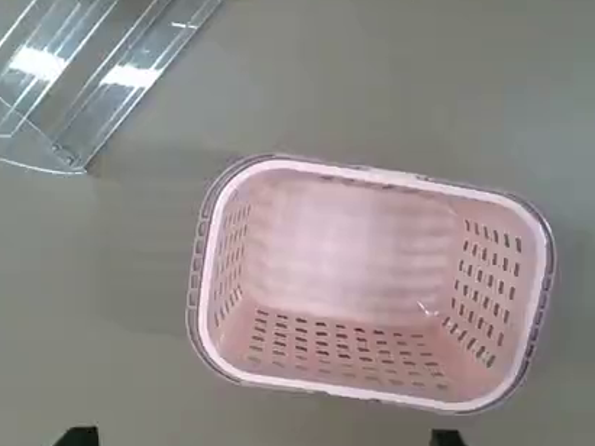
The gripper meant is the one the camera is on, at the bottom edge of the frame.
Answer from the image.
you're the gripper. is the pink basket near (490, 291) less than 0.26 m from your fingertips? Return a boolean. False
